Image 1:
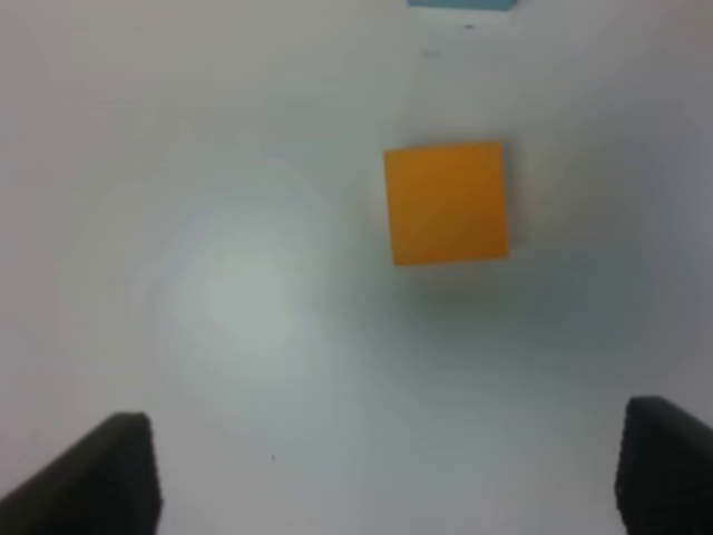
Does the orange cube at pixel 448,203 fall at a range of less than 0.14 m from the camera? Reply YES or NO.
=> NO
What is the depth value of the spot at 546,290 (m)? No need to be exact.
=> 0.28 m
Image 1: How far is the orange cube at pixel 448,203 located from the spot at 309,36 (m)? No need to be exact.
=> 0.10 m
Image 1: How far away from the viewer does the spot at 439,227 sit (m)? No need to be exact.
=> 0.24 m
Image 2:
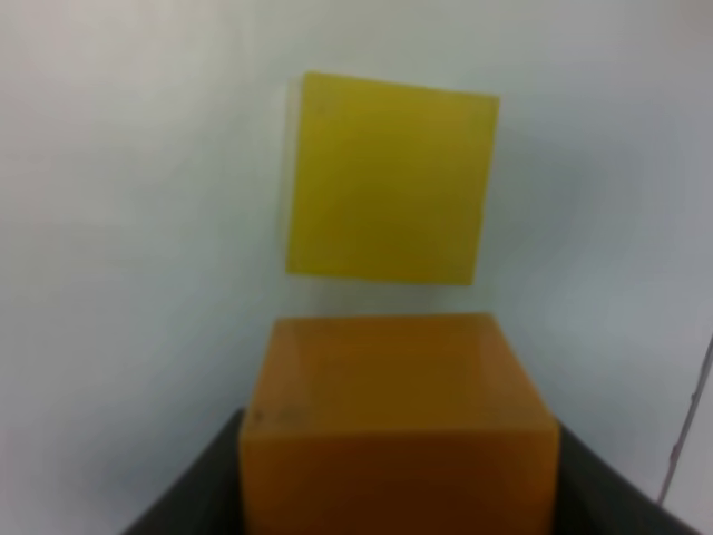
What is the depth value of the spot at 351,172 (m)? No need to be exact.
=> 0.14 m
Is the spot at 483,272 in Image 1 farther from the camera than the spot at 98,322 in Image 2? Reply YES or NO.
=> YES
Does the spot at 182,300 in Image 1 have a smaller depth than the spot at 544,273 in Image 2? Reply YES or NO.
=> NO
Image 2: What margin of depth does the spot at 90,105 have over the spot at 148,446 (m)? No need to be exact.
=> 0.05 m
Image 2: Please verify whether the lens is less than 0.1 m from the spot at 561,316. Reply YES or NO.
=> NO
